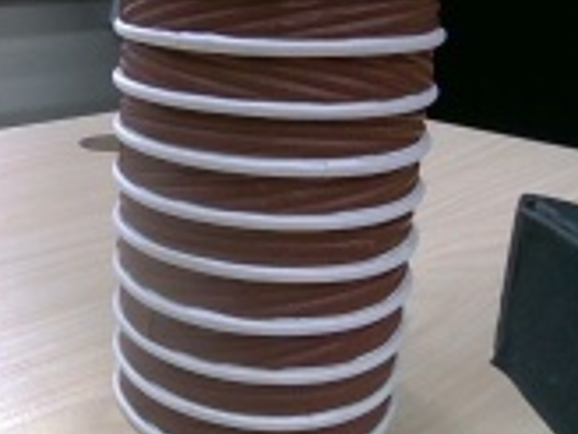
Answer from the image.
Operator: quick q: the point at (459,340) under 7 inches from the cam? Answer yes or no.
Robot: no
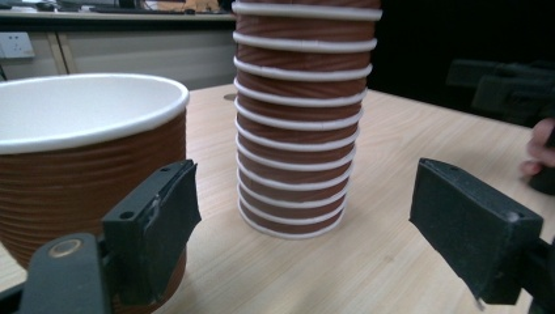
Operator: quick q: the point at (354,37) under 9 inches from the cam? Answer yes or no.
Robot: yes
